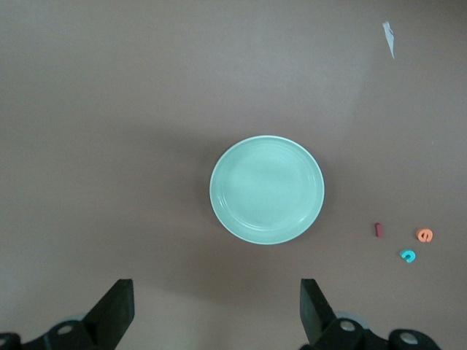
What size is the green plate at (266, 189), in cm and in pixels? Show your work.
Physical span ≈ 19.6 cm
Opposite edges: (210, 189), (324, 189)
Apparent span = 324 - 210 = 114 px
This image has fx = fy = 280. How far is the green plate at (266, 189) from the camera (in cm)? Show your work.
Depth = focal length × physical span / apparent span = 280 × 19.6 / 114 = 48.1 cm
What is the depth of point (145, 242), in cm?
56.1
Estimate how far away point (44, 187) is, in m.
0.54
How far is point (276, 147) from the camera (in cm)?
48.5
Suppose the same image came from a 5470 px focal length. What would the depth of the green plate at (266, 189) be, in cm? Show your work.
Depth = focal length × physical span / apparent span = 5470 × 19.6 / 114 = 940.5 cm
